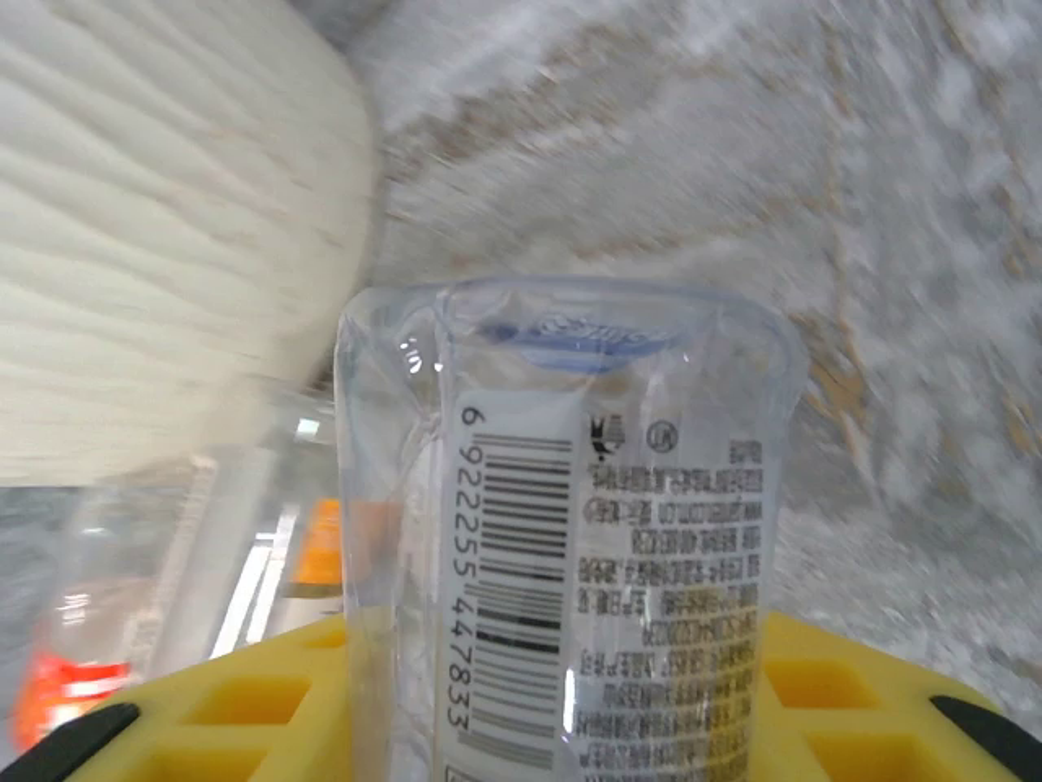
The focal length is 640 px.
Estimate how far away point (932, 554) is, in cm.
14.0
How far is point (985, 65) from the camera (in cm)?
15.4
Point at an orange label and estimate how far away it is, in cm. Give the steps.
Pixel: (319, 554)
Edges: (318, 502), (318, 584)
Size in pixels = 584 - 502 = 82 px
Real size ≈ 2.3 cm
Distance = focal length * real size / size in pixels = 640 * 2.3 / 82 = 18.0 cm
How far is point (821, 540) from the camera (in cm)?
15.1
